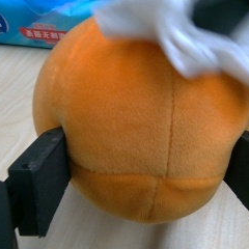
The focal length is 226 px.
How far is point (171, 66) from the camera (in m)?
0.065
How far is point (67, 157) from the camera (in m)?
0.086
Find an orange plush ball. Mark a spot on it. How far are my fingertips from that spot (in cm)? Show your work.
Where the fingertips would meet: at (145, 139), depth ≈ 11.4 cm
Orange plush ball: at (150, 129), depth ≈ 7.0 cm
Ahead = object depth − fingertip depth = 7.0 − 11.4 = -4.4 cm
Right of the fingertips ≈ -0.2 cm
Down from the fingertips ≈ -0.6 cm
Straight-line distance = √(ahead² + right² + down²) = √((-4.4)² + (-0.2)² + (-0.6)²) = 4.4 cm
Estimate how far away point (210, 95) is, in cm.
6.8
